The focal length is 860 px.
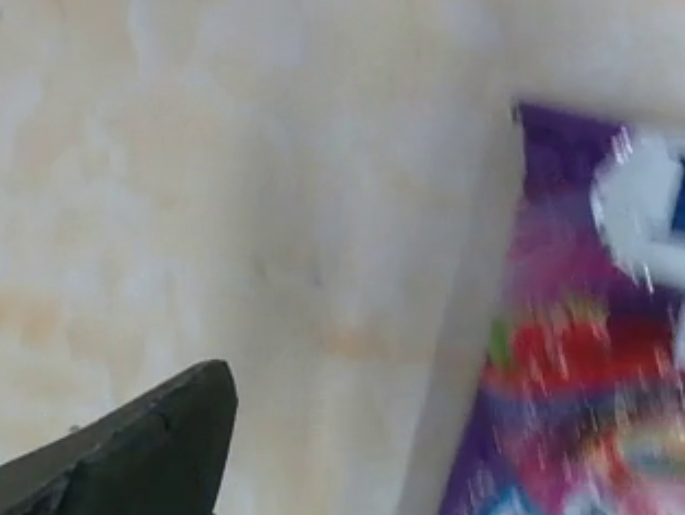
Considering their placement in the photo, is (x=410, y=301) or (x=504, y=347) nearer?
(x=504, y=347)

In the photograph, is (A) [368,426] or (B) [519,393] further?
(A) [368,426]

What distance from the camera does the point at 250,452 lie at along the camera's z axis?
0.22 metres

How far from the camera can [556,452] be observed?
179mm

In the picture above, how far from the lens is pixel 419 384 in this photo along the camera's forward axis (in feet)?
0.69

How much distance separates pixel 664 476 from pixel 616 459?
0.036 ft

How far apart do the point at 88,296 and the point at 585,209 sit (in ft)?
0.42

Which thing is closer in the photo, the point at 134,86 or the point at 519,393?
the point at 519,393

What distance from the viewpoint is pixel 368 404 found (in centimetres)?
21.3

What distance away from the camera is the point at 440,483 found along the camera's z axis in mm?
209

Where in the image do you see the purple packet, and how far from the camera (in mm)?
[675, 485], 172 mm

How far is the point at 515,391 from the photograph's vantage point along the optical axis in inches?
7.25

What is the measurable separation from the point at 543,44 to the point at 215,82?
82 mm

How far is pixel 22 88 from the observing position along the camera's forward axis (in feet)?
0.76

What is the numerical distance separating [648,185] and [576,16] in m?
0.05

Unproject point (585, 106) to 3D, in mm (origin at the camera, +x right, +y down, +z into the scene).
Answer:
(58, -36, 200)

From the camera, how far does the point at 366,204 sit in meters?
0.21

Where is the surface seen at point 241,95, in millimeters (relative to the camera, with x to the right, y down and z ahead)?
(-24, -40, 219)
